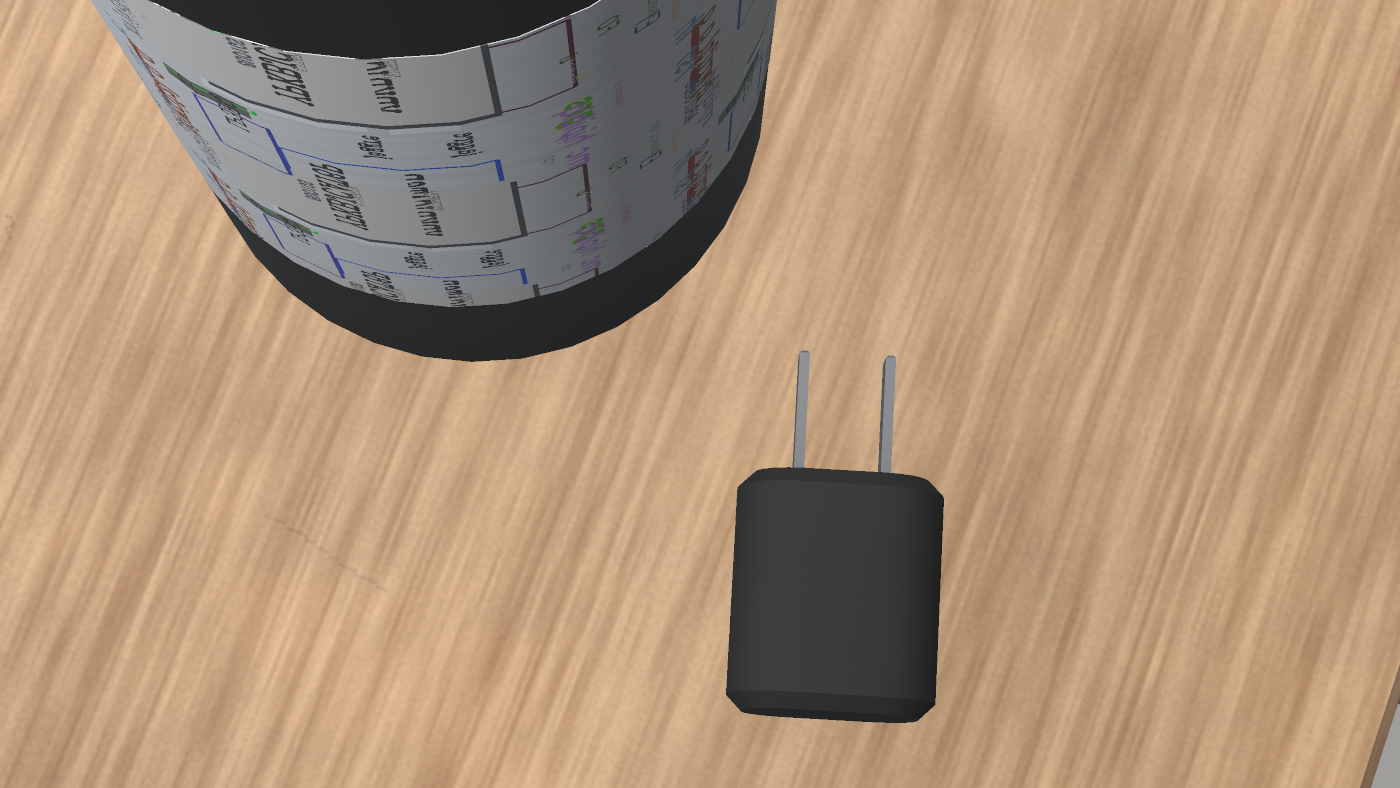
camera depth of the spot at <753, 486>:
40.7 cm
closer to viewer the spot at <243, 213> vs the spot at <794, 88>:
the spot at <243, 213>
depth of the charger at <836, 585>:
40.1 cm
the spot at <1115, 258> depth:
43.3 cm
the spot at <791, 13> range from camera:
44.0 cm
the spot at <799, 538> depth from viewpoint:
40.2 cm
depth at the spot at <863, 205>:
43.4 cm
